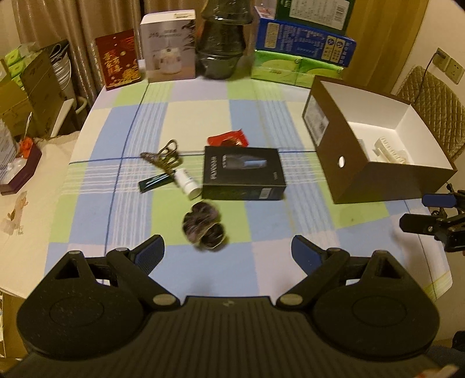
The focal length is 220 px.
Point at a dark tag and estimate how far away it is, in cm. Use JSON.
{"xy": [154, 182], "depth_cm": 34.3}
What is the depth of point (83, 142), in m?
0.390
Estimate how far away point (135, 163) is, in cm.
37.2
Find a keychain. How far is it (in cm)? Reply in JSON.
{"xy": [163, 155], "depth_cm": 37.7}
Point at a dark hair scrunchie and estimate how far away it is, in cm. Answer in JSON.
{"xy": [203, 227], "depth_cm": 26.4}
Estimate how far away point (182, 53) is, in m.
0.467
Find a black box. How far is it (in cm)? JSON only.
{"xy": [243, 173], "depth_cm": 32.4}
